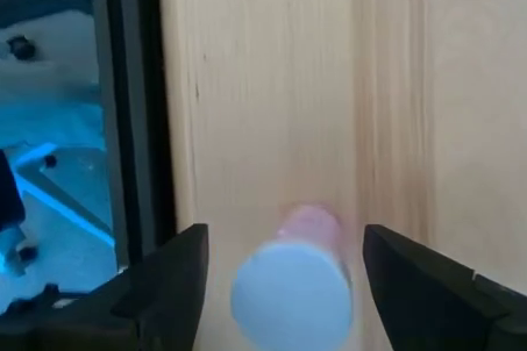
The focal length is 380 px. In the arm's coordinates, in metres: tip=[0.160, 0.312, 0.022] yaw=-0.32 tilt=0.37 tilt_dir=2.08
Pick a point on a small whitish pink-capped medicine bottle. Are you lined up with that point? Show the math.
Small whitish pink-capped medicine bottle: at (290, 298)
Where the gripper would land: (295, 235)
Offset right in the image ≈ 0.004 m
Offset up in the image ≈ -0.006 m
Image right, in the arm's axes = (cos(yaw), sin(yaw)) = (cos(-0.32), sin(-0.32)) = (0.949, -0.315)
Image up, in the arm's axes = (-sin(yaw), cos(yaw)) = (0.315, 0.949)
Move = offset right × image right + offset up × image up = 0.004 × (0.949, -0.315) + (-0.006) × (0.315, 0.949) = (0.002, -0.007) m
New position = tip + move = (0.160, 0.312) + (0.002, -0.007) = (0.162, 0.305) m
Length of the move = √(0.002² + (-0.007)²) = 0.007 m
Lined up (within 0.02 m)? 0.007 < 0.02, so yes
